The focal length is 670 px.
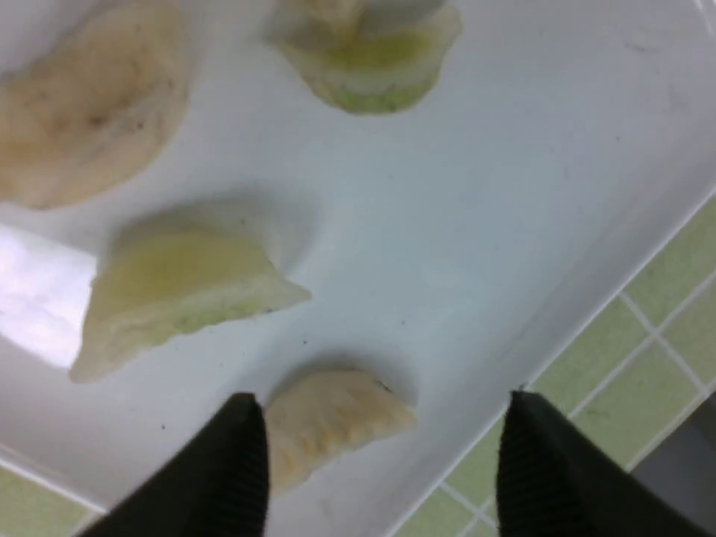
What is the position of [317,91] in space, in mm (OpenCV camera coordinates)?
(-10, -45, 173)

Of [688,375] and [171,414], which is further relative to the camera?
[688,375]

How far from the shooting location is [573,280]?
8.65 inches

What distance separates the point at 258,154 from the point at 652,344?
0.548 ft

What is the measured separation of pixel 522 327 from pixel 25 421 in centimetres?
15.1

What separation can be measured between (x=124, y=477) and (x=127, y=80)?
11.4cm

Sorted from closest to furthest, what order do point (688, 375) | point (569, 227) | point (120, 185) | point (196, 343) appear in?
point (120, 185) < point (196, 343) < point (569, 227) < point (688, 375)

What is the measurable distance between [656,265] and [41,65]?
0.668 feet

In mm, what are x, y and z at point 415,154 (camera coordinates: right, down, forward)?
(17, -33, 194)

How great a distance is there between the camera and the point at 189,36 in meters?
0.164

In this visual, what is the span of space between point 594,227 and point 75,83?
156 mm

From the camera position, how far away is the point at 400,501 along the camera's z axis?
0.722 ft

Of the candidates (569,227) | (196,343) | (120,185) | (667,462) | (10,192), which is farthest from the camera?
(667,462)

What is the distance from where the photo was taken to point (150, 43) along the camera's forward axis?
0.152 m

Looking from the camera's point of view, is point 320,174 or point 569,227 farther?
point 569,227

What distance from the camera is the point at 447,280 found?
0.212m

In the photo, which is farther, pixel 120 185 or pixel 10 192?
pixel 120 185

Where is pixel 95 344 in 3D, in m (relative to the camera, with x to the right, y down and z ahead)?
(-0.063, 0.018, 0.164)

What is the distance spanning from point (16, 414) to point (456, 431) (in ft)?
0.431

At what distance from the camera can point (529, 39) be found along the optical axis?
19.1 centimetres

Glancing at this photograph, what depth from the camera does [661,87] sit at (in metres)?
0.205

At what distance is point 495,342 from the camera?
0.733 feet

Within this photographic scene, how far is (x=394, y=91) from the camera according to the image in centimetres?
17.5
